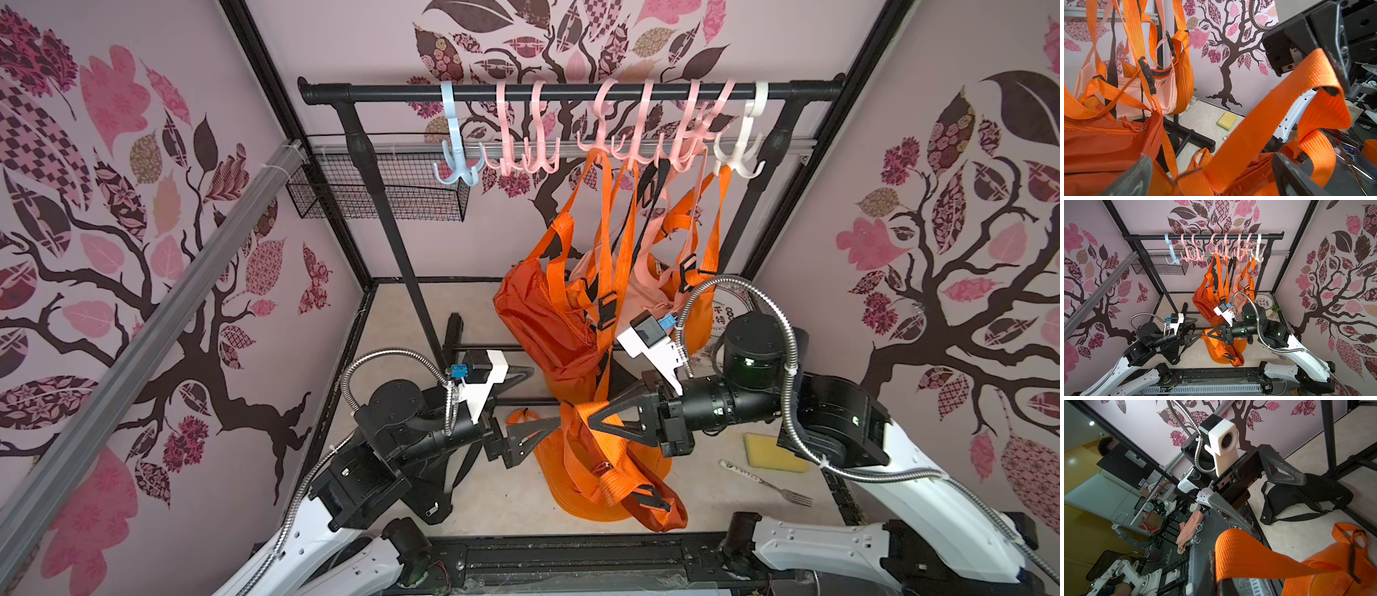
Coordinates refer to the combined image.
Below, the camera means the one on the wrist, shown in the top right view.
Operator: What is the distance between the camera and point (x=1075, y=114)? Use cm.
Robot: 20.1 cm
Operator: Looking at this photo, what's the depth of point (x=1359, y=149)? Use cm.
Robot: 69.2 cm
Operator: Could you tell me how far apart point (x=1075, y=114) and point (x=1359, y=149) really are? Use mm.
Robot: 1049 mm
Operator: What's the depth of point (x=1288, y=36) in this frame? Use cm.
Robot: 14.3 cm
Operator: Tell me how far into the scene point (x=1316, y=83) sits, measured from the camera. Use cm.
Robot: 9.3 cm
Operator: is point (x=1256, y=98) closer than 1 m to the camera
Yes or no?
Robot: yes
